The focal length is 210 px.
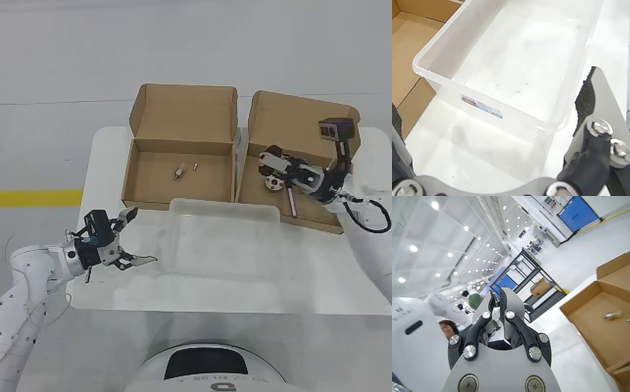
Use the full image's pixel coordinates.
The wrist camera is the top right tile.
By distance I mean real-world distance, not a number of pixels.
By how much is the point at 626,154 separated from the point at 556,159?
216 millimetres

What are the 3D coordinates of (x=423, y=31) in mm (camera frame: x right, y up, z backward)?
(-181, 135, -403)

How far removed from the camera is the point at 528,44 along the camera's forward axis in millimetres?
394

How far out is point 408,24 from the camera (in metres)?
0.415

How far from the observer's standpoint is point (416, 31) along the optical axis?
0.404m

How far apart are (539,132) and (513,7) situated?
0.294 meters

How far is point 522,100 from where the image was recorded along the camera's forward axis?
0.339 meters

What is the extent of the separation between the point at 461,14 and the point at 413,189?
29.8 centimetres

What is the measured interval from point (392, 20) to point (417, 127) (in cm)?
26.7

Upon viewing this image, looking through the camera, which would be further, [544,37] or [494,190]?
[544,37]

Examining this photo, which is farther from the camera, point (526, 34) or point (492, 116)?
point (526, 34)

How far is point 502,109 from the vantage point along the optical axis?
0.244 metres

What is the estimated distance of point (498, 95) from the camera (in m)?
0.342

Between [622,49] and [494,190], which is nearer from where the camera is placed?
[494,190]

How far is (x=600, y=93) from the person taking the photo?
10.7 centimetres

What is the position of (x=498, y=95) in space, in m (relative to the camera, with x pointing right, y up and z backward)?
(-0.020, 0.005, -0.342)

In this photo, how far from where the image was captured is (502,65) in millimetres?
370
